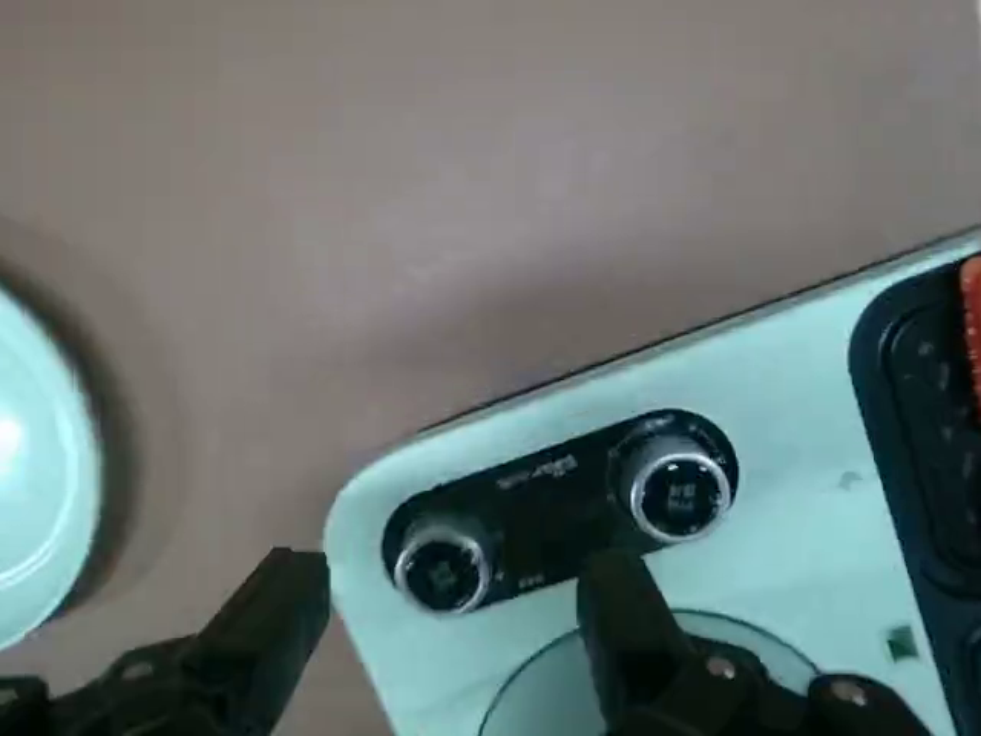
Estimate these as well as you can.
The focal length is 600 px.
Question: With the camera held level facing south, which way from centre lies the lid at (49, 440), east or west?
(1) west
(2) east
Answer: (2) east

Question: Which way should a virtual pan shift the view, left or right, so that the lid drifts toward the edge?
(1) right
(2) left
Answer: (1) right

